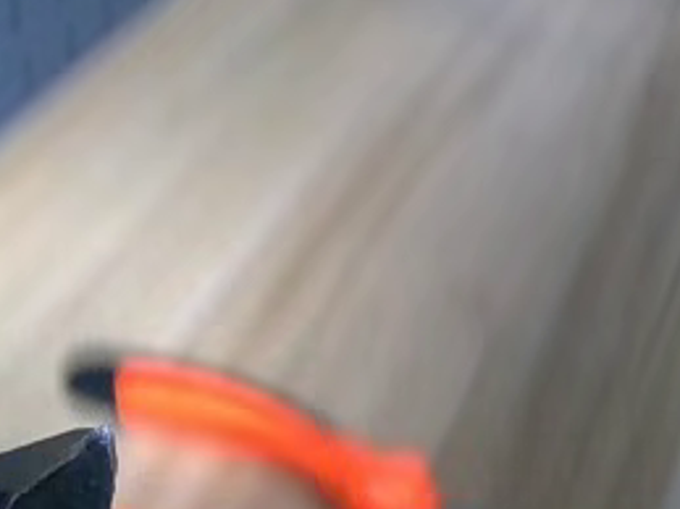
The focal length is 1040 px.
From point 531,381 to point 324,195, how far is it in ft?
0.319

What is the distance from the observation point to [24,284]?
12.03 inches

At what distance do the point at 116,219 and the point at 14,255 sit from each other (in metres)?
0.034

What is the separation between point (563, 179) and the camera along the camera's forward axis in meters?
0.357

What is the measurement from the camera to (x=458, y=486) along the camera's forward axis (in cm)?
26.1

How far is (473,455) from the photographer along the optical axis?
0.269 metres

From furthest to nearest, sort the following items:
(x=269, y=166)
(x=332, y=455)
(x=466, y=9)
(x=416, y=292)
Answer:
(x=466, y=9)
(x=269, y=166)
(x=416, y=292)
(x=332, y=455)

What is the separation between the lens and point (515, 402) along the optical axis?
28.3 centimetres

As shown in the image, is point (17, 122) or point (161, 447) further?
point (17, 122)

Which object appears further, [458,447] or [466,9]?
[466,9]

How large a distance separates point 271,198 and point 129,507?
12.6 centimetres

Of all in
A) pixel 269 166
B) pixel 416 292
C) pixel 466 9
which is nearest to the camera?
pixel 416 292

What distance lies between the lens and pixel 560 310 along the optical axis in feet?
1.020

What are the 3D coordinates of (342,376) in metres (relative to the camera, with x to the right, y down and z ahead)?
(0.000, 0.034, 0.287)

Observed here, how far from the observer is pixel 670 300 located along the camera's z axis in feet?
1.037

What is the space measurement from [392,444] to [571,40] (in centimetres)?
21.8

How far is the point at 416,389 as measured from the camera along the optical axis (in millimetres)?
285

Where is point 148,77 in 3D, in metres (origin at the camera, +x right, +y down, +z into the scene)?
(-0.070, -0.064, 0.386)

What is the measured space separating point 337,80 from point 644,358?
161 mm

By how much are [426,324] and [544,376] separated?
37mm

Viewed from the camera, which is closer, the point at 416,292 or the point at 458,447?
the point at 458,447

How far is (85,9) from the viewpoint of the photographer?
1.351 ft

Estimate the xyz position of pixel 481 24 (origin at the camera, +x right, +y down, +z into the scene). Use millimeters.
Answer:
(56, -91, 429)
